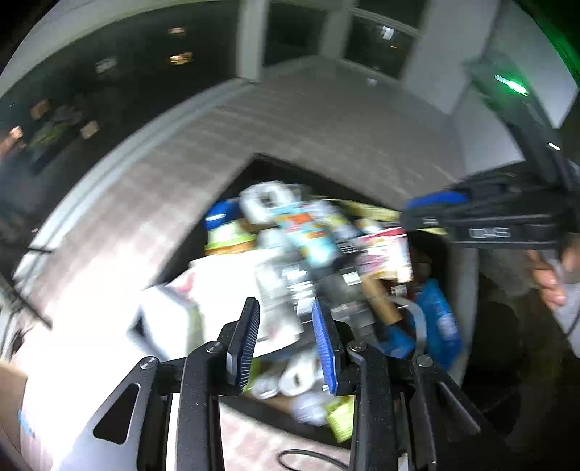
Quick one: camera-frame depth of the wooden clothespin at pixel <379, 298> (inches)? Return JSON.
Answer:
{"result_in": 7.3}
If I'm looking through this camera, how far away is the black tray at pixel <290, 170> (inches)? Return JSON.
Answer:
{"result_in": 11.4}
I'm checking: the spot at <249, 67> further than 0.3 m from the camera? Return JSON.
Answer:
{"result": true}
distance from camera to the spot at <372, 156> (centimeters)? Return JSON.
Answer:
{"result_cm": 40.2}
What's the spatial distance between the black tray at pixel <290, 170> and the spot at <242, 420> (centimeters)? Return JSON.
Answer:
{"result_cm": 31.0}
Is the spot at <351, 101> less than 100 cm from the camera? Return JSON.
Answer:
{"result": true}
